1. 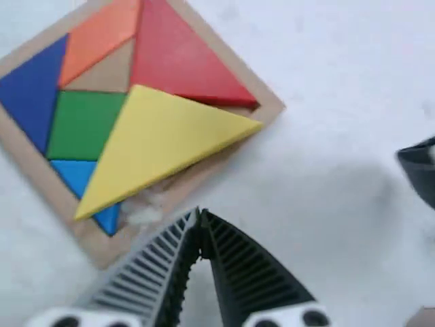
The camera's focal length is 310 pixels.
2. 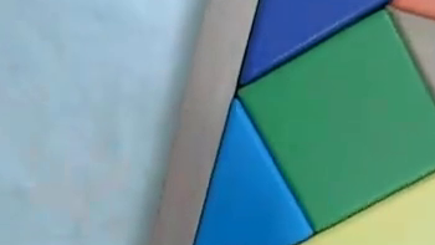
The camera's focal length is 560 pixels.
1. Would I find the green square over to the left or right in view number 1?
left
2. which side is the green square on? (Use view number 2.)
right
